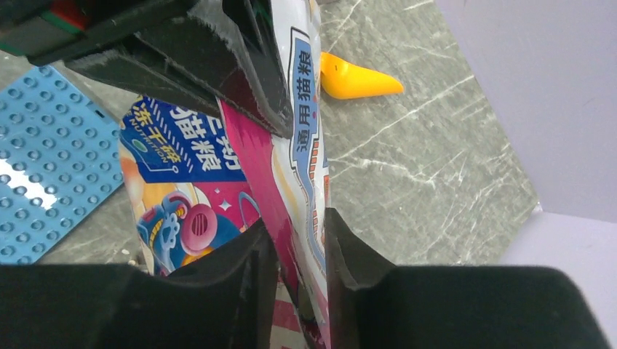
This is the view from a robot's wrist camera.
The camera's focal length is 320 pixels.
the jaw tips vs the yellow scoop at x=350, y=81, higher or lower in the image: Lower.
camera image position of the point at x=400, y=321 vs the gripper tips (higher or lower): Lower.
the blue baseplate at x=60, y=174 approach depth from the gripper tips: 11.2 cm.
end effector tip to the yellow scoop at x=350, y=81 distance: 28.7 cm.
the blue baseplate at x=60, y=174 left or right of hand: Left.
